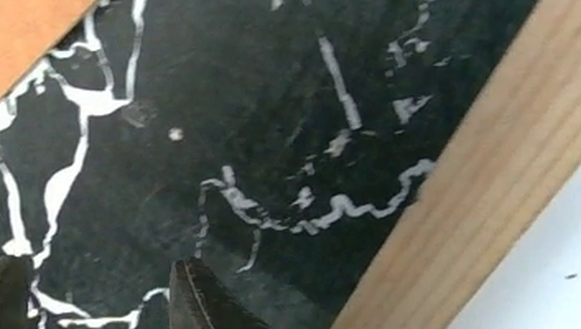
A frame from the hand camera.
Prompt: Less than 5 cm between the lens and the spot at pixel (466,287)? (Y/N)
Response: N

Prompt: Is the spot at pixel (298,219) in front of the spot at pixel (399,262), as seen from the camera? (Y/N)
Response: N

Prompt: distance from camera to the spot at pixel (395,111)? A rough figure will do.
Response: The depth is 13 cm.

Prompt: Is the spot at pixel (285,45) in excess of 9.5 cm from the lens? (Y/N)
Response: Y

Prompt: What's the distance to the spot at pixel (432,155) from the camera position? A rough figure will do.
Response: Estimated at 13 cm.

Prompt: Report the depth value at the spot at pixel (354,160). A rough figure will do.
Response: About 14 cm from the camera.

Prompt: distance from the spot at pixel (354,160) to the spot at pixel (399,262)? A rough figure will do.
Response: It's about 3 cm.

